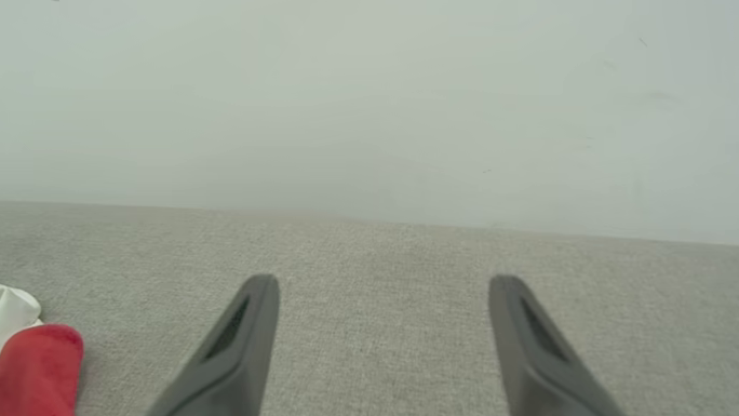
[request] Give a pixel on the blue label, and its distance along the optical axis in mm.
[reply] blue label not found
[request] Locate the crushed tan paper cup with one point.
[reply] no crushed tan paper cup visible
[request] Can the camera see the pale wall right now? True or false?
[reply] true
